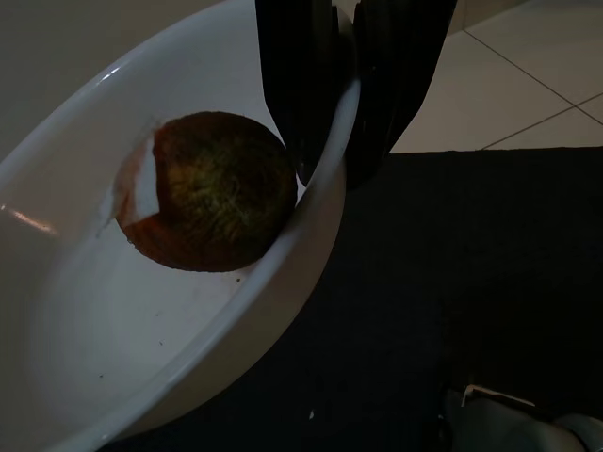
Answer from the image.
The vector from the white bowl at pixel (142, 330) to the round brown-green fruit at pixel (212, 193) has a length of 86 mm.
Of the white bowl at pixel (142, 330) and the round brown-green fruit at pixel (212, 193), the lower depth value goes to the round brown-green fruit.
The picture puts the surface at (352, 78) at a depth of 71 mm.
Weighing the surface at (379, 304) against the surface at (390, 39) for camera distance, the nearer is the surface at (390, 39).
